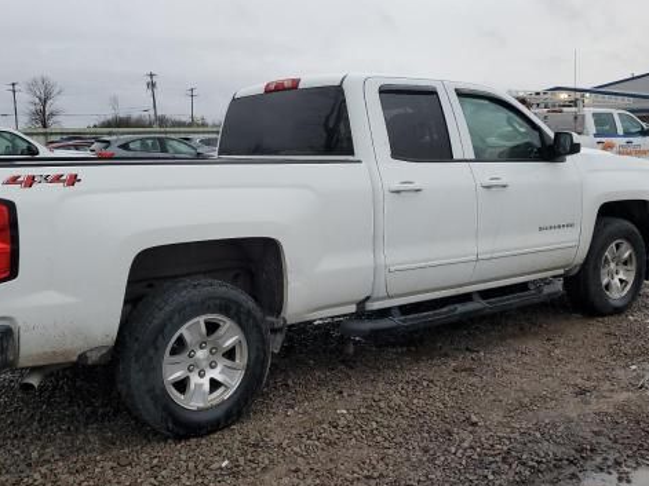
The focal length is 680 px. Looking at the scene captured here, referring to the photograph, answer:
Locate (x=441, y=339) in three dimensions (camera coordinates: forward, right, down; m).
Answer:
(5.32, 0.91, 0.75)

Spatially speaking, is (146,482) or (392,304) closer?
(146,482)

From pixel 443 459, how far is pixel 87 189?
7.08 feet

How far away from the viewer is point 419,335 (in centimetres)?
543

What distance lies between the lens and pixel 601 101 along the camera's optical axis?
30.3m

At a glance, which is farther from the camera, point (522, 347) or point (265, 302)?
point (522, 347)

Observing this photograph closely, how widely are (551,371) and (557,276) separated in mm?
1127

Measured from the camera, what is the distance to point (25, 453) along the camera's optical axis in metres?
3.44

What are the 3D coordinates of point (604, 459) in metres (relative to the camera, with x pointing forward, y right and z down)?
(3.44, 1.39, 1.08)

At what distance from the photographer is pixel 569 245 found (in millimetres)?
5361

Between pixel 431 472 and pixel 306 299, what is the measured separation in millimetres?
1172

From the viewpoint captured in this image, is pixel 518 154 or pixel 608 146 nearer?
pixel 518 154

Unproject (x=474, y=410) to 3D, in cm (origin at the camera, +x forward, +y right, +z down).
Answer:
(399, 87, 98)

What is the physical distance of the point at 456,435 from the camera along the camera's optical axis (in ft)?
12.0

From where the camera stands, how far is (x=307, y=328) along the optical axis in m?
5.59

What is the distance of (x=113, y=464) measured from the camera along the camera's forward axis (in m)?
3.34

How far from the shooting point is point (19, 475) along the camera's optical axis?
323 centimetres

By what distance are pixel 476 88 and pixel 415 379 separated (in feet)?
6.93

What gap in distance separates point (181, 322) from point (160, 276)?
15.5 inches

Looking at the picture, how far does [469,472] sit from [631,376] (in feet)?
6.11

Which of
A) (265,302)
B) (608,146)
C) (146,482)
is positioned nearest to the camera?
(146,482)

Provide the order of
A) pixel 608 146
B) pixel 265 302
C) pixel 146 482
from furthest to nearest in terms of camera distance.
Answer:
pixel 608 146 > pixel 265 302 > pixel 146 482

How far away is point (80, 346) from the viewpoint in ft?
10.4
